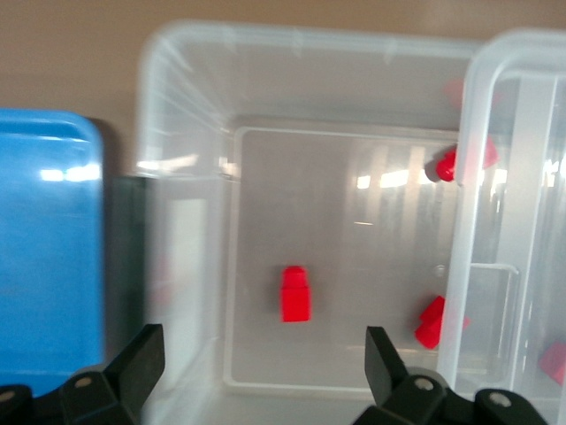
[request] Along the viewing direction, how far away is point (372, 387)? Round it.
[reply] approx. 5 inches
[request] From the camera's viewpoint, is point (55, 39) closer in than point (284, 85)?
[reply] no
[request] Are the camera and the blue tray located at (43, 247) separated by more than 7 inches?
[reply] yes
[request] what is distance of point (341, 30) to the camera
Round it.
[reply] approx. 15 inches
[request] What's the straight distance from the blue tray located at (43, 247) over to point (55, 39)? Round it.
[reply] approx. 9 inches
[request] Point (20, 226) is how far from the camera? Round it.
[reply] approx. 16 inches
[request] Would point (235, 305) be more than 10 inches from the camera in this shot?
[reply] yes
